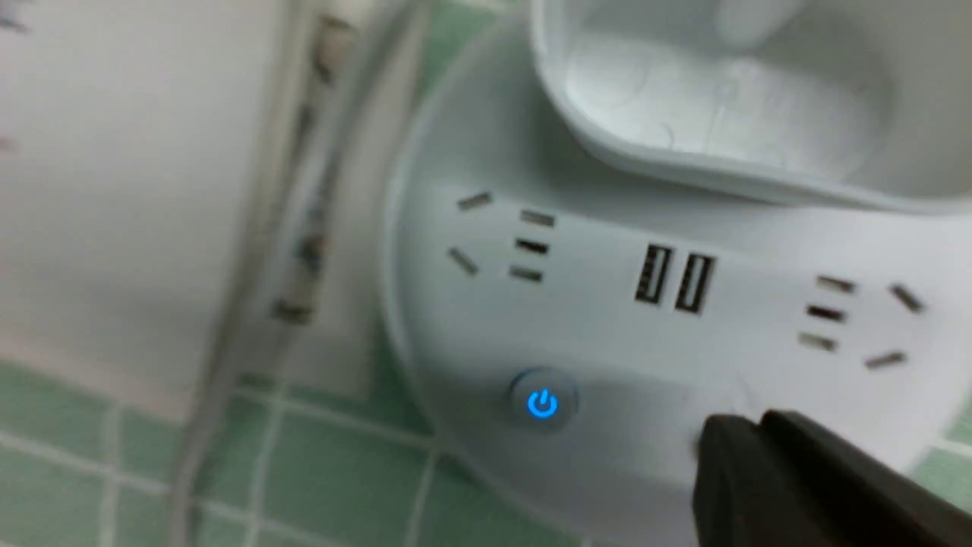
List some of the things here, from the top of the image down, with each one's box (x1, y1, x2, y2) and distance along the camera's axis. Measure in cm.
white plastic container: [532, 0, 972, 213]; 14.0 cm
gray cable: [168, 0, 424, 547]; 16.0 cm
white round power strip: [382, 23, 972, 547]; 15.3 cm

